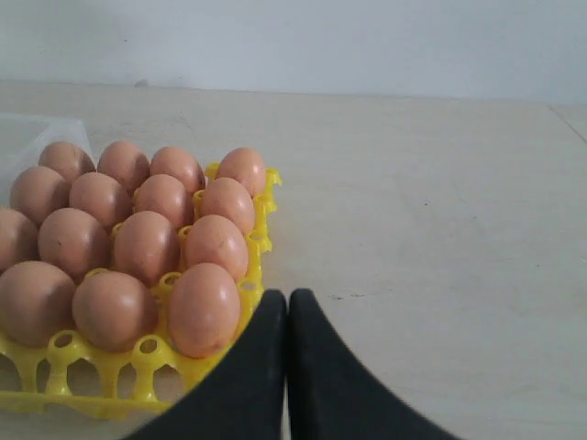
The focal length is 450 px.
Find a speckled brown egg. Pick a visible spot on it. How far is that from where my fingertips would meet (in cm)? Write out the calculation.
Where the fingertips would meet: at (289, 321), depth ≈ 12.0 cm
Speckled brown egg: at (74, 242), depth ≈ 29.3 cm
Ahead = object depth - fingertip depth = 29.3 - 12.0 = 17.3 cm
Right of the fingertips ≈ -13.9 cm
Down from the fingertips ≈ -0.5 cm
Total distance = sqrt(ahead^2 + right^2 + down^2) = sqrt(17.3^2 + (-13.9)^2 + (-0.5)^2) = 22.2 cm
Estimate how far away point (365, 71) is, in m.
0.65
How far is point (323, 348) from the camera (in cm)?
8.7
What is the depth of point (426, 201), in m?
0.45
